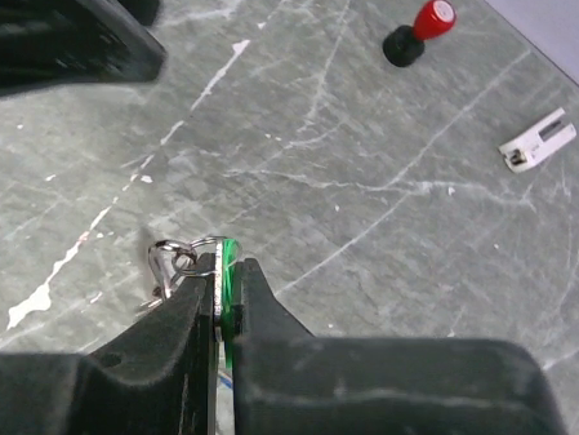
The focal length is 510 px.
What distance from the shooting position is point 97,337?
36.8 cm

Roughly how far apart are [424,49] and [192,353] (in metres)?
0.536

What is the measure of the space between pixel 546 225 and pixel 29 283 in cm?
53.3

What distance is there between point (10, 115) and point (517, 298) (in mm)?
512

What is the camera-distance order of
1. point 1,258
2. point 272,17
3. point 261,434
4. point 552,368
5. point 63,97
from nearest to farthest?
point 261,434, point 1,258, point 63,97, point 272,17, point 552,368

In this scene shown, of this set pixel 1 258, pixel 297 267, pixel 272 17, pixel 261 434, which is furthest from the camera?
pixel 272 17

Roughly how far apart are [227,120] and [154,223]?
0.118m

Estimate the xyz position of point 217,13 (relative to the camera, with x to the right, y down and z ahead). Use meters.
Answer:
(-0.069, -0.196, 0.477)

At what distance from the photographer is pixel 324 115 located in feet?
1.643

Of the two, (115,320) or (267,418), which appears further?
(115,320)

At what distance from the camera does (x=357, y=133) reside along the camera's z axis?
0.512 metres

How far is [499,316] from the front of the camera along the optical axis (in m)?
0.531

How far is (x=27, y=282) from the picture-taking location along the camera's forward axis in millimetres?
357

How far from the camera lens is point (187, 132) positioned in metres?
0.436

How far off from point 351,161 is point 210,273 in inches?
15.30

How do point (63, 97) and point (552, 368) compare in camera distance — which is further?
point (552, 368)

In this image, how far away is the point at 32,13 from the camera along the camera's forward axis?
0.116 meters

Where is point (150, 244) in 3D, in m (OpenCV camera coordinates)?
(-0.112, 0.022, 0.400)

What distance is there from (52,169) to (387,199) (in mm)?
308

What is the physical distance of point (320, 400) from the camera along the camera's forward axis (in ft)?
0.108

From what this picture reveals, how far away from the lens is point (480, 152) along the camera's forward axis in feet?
1.887

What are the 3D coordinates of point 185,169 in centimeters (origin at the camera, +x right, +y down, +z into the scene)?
(-8.9, -4.1, 42.7)

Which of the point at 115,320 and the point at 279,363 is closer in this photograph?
the point at 279,363
